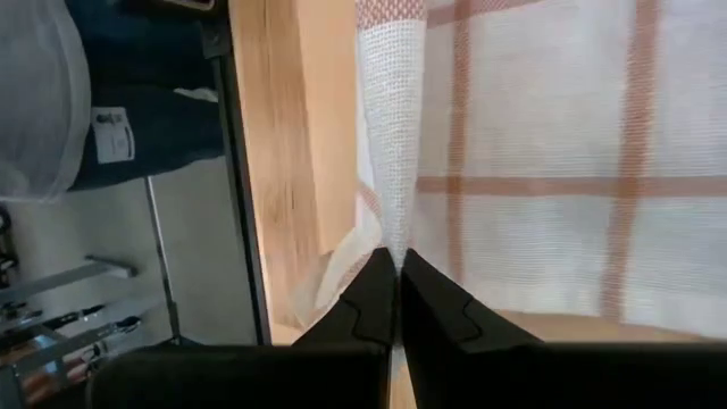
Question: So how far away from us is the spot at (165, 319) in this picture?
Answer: About 180.5 centimeters

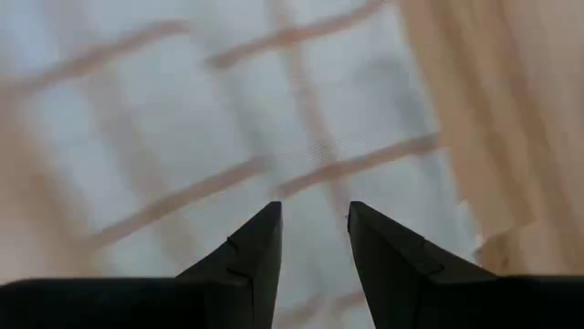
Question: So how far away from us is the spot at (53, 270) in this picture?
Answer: About 14.9 centimeters

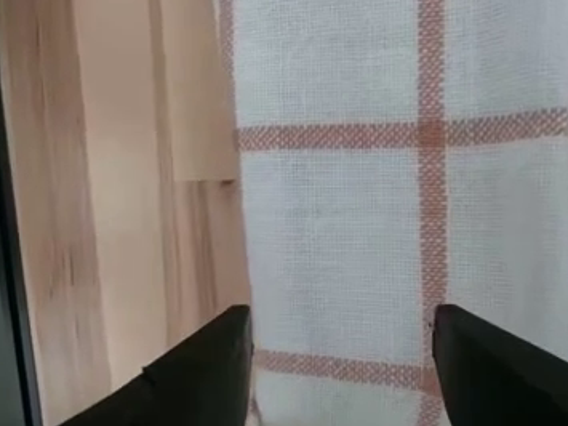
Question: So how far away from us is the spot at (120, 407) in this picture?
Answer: About 6.3 centimeters

